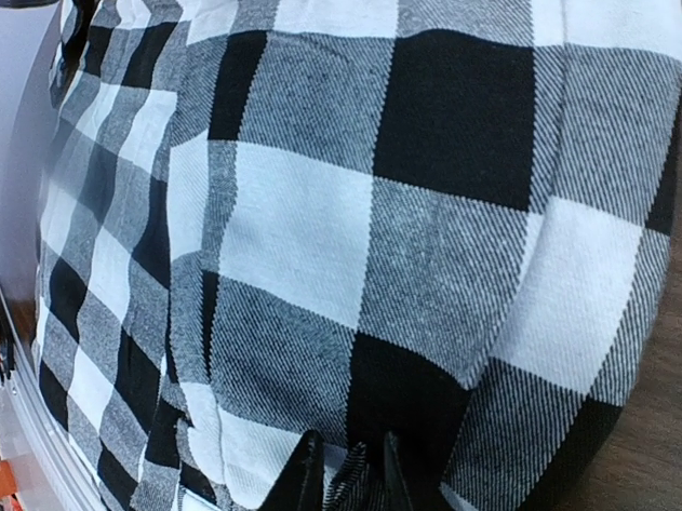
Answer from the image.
Q1. How far into the scene is the spot at (430,11), counting from the camera?
A1. 82 millimeters

Q2. The spot at (468,321) and the spot at (144,144): which of them is farther from the lens?
A2. the spot at (144,144)

Q3. Say the depth of the spot at (264,457).
A3. 107 millimeters

Q4. How far away from the viewer does the spot at (402,140) sit?
A4. 87 millimeters

Q5. I'd like to know which is nearer the camera: the spot at (54,206) or the spot at (356,277).
A5. the spot at (356,277)

